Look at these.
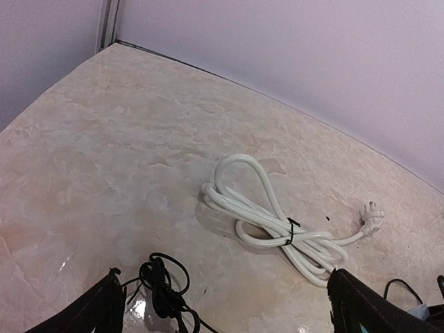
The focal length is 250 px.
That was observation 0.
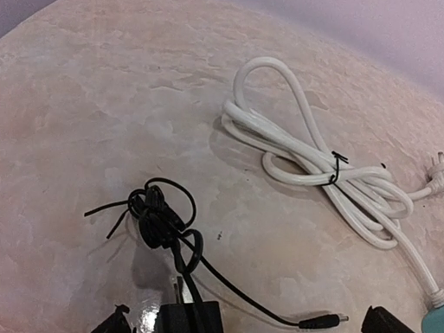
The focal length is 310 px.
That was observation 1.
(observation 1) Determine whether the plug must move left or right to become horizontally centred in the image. Left.
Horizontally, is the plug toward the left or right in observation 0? Right.
